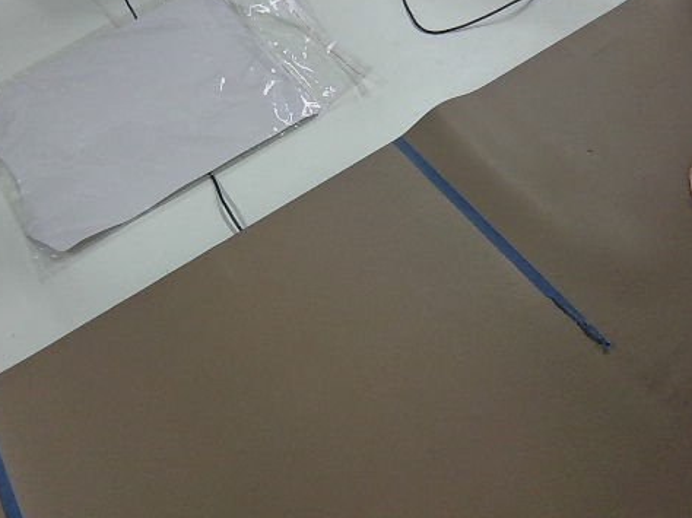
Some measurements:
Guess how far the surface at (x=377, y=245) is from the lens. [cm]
54.9 centimetres.

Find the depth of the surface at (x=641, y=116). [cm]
59.1 centimetres.

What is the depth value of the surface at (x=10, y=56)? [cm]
88.2 centimetres.

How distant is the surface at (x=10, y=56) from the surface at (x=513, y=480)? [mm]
810 millimetres.

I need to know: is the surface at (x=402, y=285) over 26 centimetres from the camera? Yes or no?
Yes.

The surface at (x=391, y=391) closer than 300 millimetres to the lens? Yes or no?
No.

